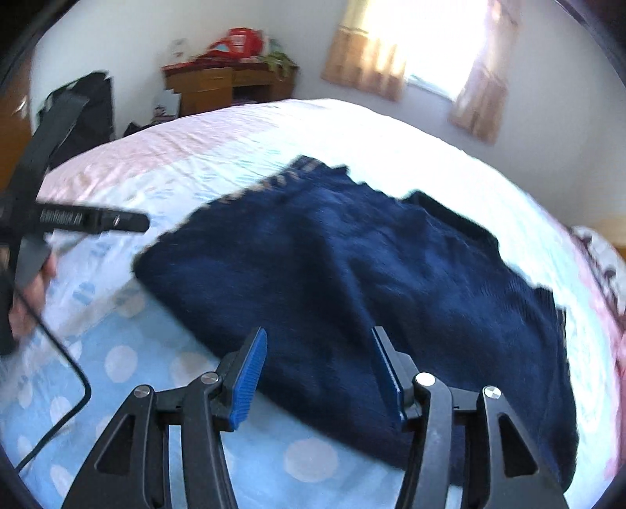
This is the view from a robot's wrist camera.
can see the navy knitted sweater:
True.
